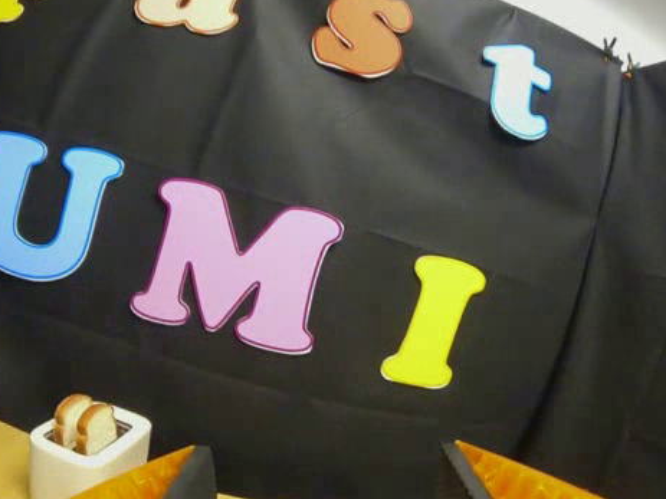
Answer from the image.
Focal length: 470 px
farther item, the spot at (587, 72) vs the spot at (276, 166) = the spot at (587, 72)
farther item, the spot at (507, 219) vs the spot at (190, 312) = the spot at (507, 219)
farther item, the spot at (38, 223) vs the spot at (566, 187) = the spot at (566, 187)
